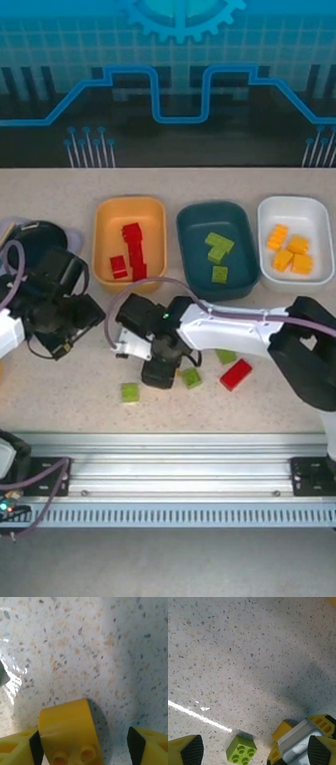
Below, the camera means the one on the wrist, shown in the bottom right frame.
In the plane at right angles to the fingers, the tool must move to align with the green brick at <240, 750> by 2.0 cm left and 11.1 cm down.
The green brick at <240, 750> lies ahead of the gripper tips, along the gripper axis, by 9.0 cm.
